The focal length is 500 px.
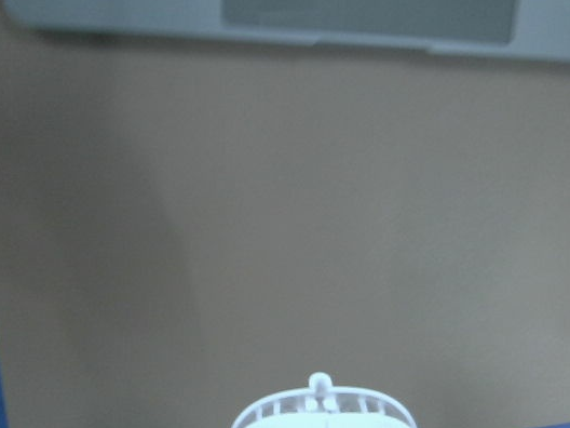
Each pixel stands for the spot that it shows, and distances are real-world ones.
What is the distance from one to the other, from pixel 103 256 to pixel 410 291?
15.9 centimetres

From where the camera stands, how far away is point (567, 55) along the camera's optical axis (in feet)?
0.822

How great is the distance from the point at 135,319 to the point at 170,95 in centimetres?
10.8

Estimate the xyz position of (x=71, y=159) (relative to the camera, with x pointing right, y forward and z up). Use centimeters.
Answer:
(-9.4, 22.2, 2.4)

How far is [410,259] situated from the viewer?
266mm

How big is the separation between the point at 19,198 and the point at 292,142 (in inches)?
4.89

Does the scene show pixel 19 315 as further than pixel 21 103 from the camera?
Yes

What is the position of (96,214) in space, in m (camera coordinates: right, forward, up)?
(-0.086, 0.229, 0.000)

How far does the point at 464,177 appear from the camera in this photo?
26.1 cm

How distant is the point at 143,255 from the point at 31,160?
0.063 m

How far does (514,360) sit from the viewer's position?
29.6cm

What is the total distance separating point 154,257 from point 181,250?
0.043ft

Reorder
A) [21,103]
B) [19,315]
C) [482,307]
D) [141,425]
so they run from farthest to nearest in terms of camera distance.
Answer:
1. [482,307]
2. [141,425]
3. [19,315]
4. [21,103]

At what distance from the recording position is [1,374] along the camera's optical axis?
0.237 meters

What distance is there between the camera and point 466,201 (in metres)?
0.265

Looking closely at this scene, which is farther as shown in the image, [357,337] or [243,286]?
[357,337]

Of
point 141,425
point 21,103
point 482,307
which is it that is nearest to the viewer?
point 21,103

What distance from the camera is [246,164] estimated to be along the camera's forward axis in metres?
0.237

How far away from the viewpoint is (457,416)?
297 millimetres

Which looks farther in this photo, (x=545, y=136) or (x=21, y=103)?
(x=545, y=136)

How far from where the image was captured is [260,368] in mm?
264

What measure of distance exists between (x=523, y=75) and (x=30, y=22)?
22.8 centimetres

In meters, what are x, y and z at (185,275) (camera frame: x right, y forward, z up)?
(-0.049, 0.244, -0.030)
